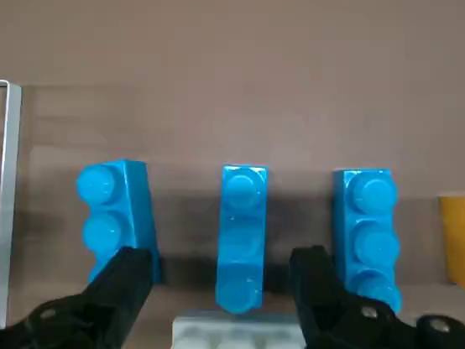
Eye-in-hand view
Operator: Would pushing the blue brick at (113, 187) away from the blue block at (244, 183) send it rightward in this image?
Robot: No.
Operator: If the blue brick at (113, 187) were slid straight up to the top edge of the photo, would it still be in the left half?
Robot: Yes.
